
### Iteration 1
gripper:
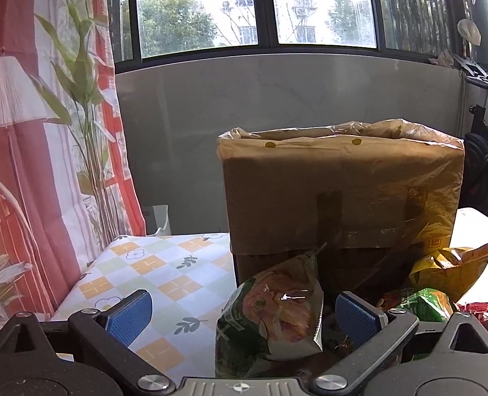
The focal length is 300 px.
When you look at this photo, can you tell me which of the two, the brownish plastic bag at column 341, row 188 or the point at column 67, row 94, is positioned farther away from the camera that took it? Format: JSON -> {"result": "point at column 67, row 94"}
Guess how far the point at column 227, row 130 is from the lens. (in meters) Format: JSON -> {"result_m": 1.537}
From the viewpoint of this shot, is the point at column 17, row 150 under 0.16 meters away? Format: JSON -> {"result": false}

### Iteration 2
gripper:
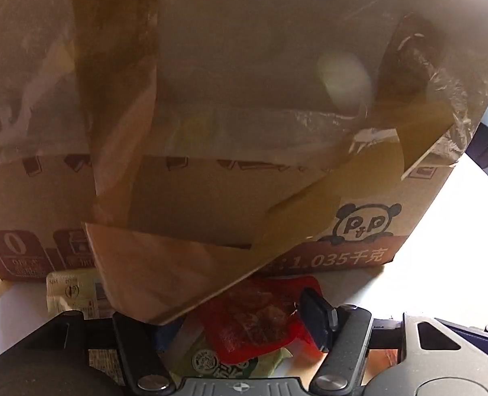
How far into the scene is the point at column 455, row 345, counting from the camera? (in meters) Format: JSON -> {"result_m": 0.060}
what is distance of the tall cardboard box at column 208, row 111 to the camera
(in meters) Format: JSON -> {"result_m": 0.100}
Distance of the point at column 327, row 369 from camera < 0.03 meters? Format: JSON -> {"result": false}
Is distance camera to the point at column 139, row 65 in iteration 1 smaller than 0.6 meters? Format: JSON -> {"result": false}
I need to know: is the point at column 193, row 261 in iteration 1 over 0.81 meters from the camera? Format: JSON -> {"result": false}
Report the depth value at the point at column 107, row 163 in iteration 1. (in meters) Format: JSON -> {"result_m": 0.728}
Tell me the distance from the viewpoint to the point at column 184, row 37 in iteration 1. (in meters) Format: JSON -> {"result_m": 1.483}
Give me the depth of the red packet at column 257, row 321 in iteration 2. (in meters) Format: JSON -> {"result_m": 0.142}
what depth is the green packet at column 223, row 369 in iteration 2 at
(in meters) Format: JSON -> {"result_m": 0.126}
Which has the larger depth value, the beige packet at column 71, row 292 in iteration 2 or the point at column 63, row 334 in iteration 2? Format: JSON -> {"result": "beige packet at column 71, row 292 in iteration 2"}
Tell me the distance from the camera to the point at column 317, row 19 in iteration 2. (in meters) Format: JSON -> {"result_m": 0.084}
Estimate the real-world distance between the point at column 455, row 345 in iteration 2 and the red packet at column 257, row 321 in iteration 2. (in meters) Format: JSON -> {"result_m": 0.100}
